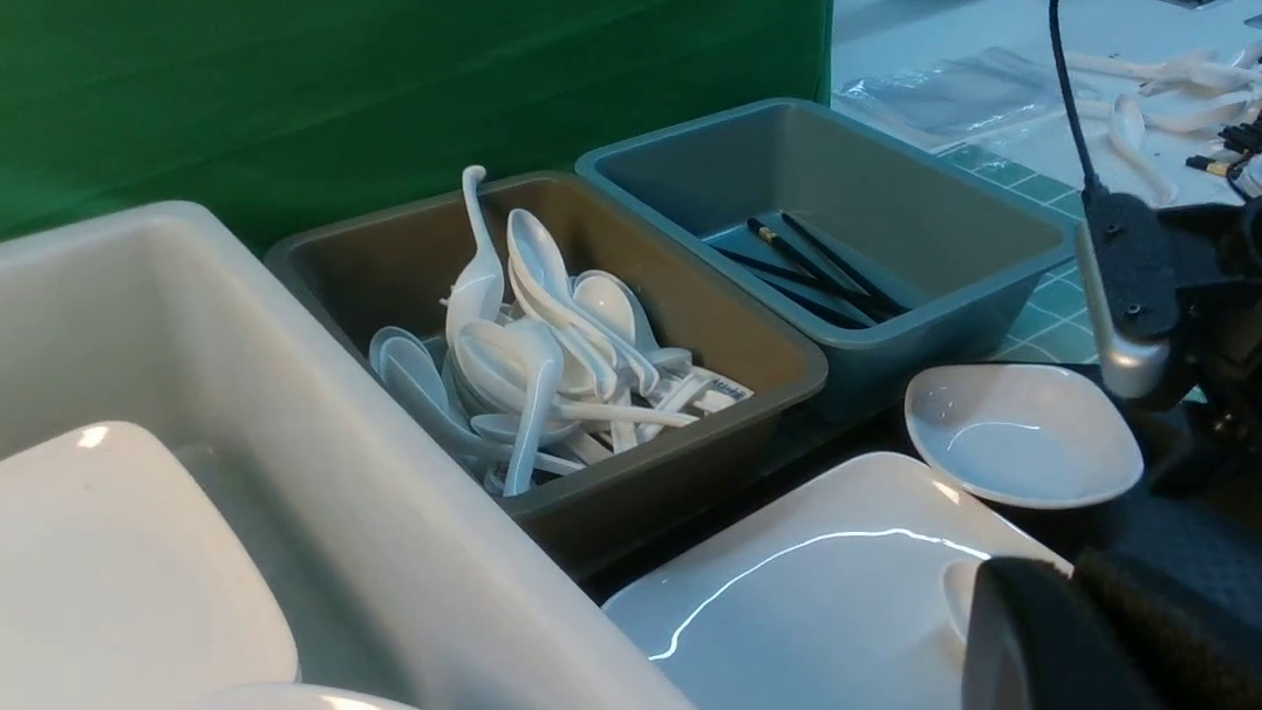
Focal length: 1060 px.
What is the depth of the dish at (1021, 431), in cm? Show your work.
True size: about 12.8 cm
Edges: (911, 437), (1132, 437)
Size in the image = 1132 - 911 = 221 px
Distance from the camera = focal length * true size / size in the image = 1060 * 12.8 / 221 = 61.4 cm
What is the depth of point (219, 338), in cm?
57.7
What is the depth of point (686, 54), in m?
0.808
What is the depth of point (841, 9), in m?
1.370
